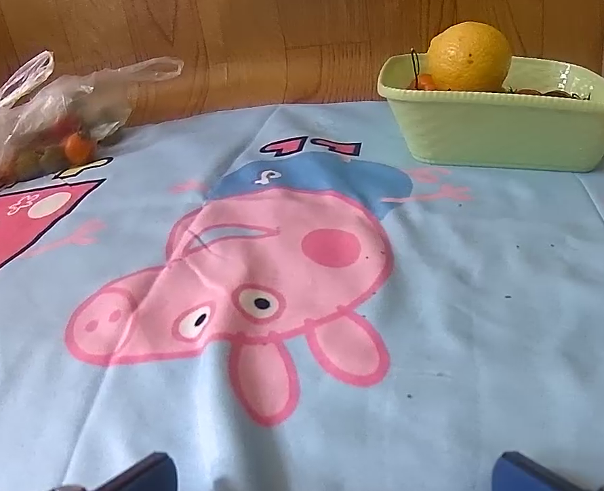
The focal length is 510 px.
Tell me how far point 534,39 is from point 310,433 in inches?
18.45

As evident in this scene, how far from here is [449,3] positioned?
45.6 cm

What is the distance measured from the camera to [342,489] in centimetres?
14.2

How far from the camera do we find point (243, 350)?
19.7cm

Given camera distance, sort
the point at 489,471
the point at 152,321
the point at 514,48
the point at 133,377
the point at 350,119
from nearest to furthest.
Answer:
the point at 489,471
the point at 133,377
the point at 152,321
the point at 350,119
the point at 514,48

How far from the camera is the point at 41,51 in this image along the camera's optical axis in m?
0.561

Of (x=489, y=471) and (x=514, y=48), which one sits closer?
(x=489, y=471)

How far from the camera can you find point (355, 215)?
276mm

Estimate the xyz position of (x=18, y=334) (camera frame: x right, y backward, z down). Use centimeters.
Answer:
(-15.1, -23.5, 4.0)

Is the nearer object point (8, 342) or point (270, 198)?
point (8, 342)

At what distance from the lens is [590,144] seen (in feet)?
0.931

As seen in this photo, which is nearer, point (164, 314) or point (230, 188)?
point (164, 314)

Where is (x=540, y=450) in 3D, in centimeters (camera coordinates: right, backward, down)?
(7.7, -14.0, 6.4)

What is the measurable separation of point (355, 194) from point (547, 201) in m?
0.113

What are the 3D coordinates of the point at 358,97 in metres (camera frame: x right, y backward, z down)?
(0.056, -0.505, -0.154)

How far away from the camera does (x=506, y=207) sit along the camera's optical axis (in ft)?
0.875

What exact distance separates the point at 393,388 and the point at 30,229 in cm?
30.0

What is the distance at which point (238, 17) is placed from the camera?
0.505 meters

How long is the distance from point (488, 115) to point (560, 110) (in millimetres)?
45

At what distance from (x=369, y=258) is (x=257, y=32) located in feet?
1.214

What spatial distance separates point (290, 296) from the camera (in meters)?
0.226

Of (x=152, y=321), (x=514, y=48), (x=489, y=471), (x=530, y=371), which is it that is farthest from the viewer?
(x=514, y=48)

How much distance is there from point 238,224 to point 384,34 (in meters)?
0.314
